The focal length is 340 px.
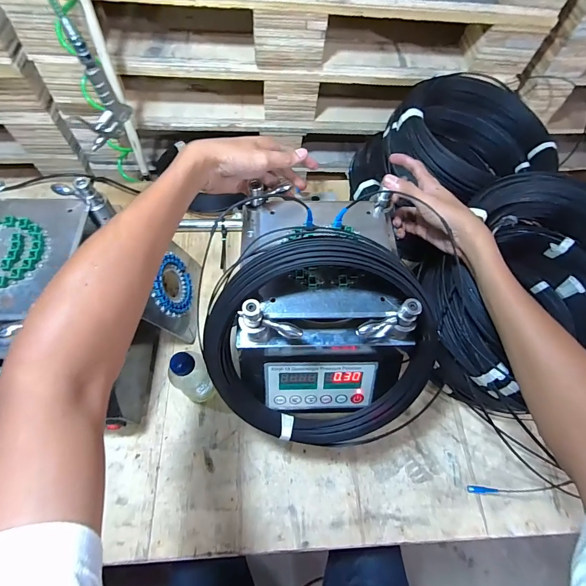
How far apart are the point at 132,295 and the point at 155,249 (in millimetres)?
51

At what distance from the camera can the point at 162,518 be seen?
1.713 feet

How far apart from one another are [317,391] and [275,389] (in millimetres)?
59

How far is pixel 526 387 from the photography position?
1.188 feet

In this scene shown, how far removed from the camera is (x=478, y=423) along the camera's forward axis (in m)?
0.602

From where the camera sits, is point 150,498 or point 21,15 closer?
point 150,498

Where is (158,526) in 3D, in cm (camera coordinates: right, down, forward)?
(-20.6, 35.6, 51.7)

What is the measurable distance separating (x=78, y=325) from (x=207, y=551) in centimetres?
45.0

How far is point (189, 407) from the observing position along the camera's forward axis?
59.2cm

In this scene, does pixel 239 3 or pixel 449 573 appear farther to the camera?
pixel 449 573

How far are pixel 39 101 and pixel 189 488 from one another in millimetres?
893

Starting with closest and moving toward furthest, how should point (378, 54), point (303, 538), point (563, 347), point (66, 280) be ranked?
point (66, 280) < point (563, 347) < point (303, 538) < point (378, 54)

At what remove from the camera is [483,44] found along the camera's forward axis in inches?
27.20

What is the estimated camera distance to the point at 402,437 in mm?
586

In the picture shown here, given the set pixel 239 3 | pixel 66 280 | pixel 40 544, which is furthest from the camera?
pixel 239 3

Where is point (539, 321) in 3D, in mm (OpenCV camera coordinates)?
(258, 29, 356)

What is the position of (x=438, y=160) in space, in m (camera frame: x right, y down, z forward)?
(0.248, -0.226, 0.579)

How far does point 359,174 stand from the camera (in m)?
0.734

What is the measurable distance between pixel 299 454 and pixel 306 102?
73.4cm

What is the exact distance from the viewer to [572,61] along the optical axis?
0.713 meters

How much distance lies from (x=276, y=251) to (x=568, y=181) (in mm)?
482

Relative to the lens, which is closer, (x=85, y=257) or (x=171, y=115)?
(x=85, y=257)

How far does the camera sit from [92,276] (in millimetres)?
253
